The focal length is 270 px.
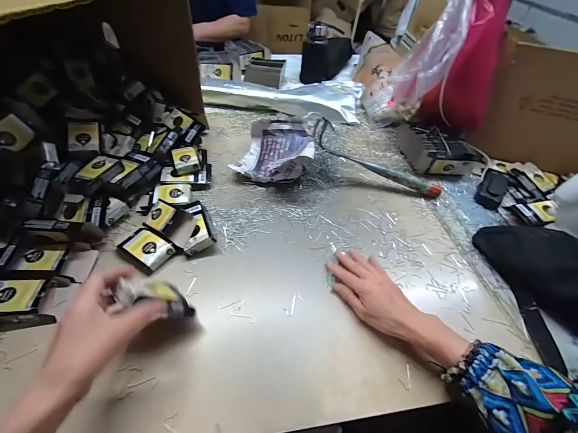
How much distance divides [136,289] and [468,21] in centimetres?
68.9

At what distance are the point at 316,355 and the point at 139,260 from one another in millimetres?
303

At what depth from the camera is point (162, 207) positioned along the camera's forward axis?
18.31 inches

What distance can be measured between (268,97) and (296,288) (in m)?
0.56

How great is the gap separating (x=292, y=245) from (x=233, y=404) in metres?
0.25

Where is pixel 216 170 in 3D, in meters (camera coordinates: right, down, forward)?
(-0.164, -0.104, 0.605)

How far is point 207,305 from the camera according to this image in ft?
1.31

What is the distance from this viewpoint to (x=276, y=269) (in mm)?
447

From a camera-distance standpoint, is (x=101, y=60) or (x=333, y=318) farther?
(x=101, y=60)

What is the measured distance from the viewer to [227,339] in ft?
1.22

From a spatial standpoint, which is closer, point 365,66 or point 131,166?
point 131,166

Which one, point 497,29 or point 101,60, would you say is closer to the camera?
point 497,29

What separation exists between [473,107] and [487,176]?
6.51 inches

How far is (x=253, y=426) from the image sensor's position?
0.31m

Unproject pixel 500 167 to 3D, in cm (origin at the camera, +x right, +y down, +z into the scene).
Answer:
(50.4, -11.7, 63.8)

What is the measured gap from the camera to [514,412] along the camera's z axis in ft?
0.86

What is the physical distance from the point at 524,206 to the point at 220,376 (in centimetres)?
65.1

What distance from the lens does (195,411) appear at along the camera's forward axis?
31.7 cm

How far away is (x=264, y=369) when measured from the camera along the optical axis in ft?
1.15

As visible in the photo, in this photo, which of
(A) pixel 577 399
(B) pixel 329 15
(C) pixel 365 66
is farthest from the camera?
(B) pixel 329 15

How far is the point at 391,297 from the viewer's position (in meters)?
0.37

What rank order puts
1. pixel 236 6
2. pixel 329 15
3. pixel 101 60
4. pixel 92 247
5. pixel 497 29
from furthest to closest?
pixel 329 15
pixel 236 6
pixel 101 60
pixel 497 29
pixel 92 247

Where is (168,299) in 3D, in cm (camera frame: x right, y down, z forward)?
(-14.7, 10.1, 32.5)
